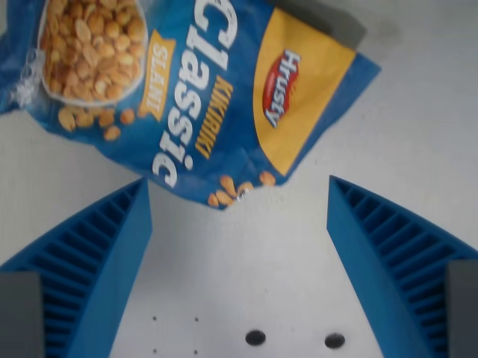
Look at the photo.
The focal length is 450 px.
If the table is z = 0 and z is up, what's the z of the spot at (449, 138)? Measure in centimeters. Its height is 0.0 centimetres.
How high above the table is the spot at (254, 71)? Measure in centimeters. It's 2.2 centimetres up.
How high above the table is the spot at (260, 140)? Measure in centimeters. Its height is 3.0 centimetres.
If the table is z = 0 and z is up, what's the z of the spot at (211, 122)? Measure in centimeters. Its height is 1.9 centimetres.
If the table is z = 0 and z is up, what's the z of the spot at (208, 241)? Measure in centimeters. Its height is 0.0 centimetres.
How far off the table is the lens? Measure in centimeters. The camera is at 30.8 centimetres.
